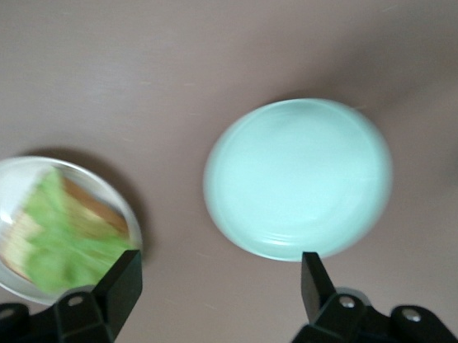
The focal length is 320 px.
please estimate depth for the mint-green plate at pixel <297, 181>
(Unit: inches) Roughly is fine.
Depth: 15 in.

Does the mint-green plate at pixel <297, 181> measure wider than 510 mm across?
No

